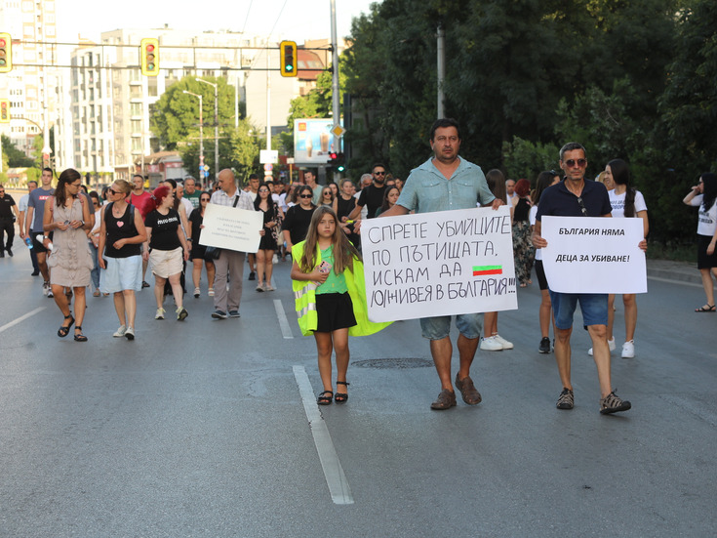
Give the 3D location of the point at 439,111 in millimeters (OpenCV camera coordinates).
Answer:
(2996, -5812, 39852)

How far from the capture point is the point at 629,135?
82.0ft

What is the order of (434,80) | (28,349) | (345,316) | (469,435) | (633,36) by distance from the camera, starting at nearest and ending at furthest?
(469,435), (345,316), (28,349), (633,36), (434,80)

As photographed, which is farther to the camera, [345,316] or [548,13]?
[548,13]

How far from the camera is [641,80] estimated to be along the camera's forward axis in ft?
114

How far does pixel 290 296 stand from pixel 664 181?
10060 millimetres

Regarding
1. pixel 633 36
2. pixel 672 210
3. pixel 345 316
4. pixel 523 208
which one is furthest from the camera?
pixel 633 36

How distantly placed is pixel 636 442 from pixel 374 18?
174 ft

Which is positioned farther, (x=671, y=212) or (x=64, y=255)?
(x=671, y=212)

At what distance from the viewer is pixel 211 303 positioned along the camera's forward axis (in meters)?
16.4

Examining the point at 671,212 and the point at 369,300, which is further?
the point at 671,212

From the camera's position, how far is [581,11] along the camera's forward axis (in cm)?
3385

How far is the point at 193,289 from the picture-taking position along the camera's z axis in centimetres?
1881

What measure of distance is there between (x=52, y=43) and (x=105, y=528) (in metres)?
30.4

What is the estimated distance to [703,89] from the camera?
22147mm

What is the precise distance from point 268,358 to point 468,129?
3013 centimetres

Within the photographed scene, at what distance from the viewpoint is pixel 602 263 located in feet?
24.9

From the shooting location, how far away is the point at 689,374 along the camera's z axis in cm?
891

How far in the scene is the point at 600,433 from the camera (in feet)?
22.2

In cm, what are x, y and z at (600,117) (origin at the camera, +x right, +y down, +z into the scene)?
(587, -367, 2598)

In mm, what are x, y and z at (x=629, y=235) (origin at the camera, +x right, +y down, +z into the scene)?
(1953, -239, 7708)

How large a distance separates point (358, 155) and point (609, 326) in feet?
168

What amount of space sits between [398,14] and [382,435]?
127ft
